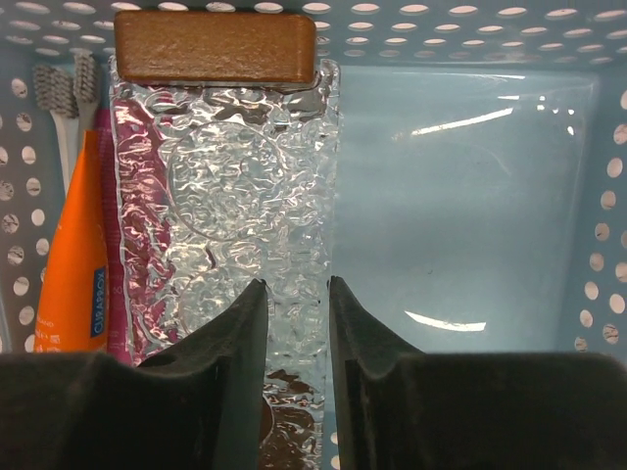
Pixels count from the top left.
the toothpaste at (72, 255) to the toothbrush at (58, 93) straight line = 81 mm
shallower of point (540, 295) and point (6, 262) = point (6, 262)
point-to-point distance point (503, 87)–point (416, 344) = 141 mm
